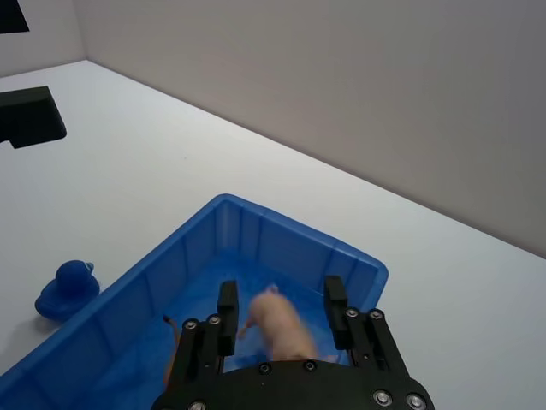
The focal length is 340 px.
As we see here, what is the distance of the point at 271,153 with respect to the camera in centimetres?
53.9

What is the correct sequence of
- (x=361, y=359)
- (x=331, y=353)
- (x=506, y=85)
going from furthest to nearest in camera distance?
(x=506, y=85) → (x=331, y=353) → (x=361, y=359)

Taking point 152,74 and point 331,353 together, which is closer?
point 331,353

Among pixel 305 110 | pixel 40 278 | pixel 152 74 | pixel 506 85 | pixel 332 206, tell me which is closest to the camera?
pixel 40 278

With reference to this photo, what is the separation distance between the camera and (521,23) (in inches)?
13.15

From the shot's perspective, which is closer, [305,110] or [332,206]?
[332,206]

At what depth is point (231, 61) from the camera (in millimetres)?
548

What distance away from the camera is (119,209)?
16.20 inches

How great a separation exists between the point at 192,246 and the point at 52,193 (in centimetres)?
23.6

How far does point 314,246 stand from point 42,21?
2.448 feet

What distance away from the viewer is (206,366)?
12.7 cm

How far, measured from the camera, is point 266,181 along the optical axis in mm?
482

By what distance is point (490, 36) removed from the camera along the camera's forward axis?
351 mm

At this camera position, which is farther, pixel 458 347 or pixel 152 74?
pixel 152 74

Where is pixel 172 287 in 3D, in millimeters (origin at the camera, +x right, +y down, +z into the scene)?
(-92, 75, 307)

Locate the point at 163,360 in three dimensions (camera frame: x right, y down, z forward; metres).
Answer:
(-0.090, 0.129, 0.276)

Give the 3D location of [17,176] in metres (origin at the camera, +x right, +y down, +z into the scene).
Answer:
(-0.337, -0.037, 0.437)

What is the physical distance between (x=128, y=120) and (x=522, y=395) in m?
0.624

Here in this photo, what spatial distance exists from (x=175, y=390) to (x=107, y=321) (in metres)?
0.163

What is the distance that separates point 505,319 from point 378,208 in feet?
0.619

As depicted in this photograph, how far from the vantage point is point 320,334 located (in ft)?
1.022

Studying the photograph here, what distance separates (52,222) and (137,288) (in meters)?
0.197

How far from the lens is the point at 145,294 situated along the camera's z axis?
0.274 metres
